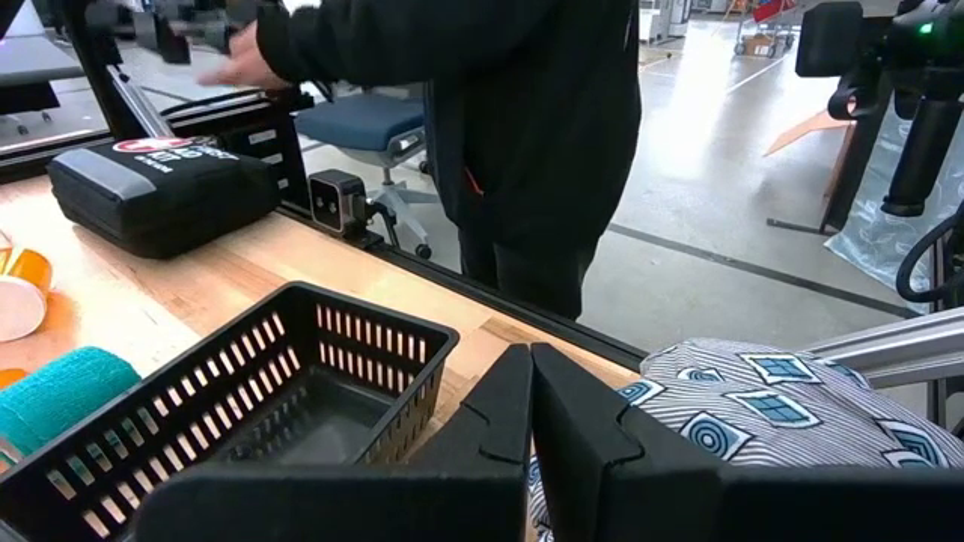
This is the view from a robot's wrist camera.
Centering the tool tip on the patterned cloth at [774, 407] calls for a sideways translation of 0.09 m right.
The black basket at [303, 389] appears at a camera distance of 0.28 m.
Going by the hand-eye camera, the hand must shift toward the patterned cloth down.
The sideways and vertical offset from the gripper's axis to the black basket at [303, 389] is 0.11 m left and 0.10 m down.
